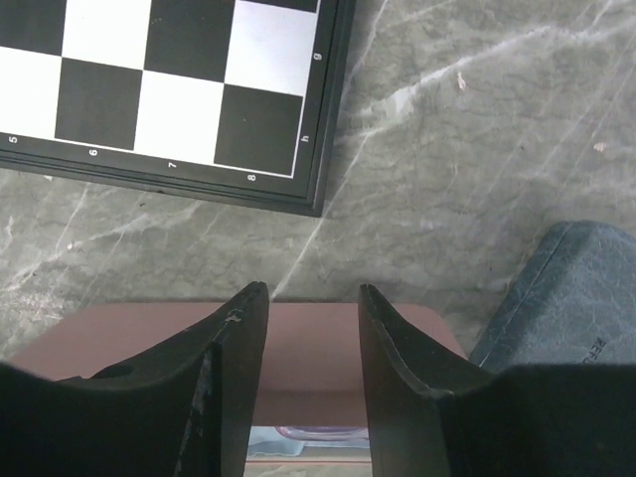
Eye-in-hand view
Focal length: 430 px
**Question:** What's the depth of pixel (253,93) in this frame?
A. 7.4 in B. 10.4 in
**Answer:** A. 7.4 in

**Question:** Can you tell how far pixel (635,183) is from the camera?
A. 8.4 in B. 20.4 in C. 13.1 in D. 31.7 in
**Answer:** A. 8.4 in

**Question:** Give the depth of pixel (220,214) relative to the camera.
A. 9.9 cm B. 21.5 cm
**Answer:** B. 21.5 cm

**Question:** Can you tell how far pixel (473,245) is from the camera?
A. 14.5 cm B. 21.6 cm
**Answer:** B. 21.6 cm

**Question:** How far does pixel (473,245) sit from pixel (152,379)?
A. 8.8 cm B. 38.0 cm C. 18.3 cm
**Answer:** C. 18.3 cm

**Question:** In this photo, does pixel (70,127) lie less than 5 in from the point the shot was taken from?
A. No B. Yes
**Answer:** A. No

